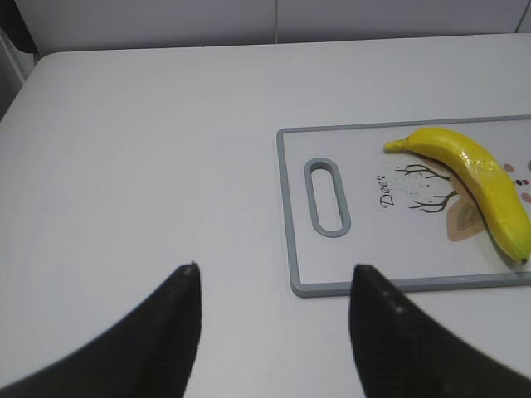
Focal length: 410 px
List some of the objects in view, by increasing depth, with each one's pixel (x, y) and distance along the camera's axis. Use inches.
- yellow banana: [495, 195], 15.5 in
- white cutting board: [418, 226], 16.1 in

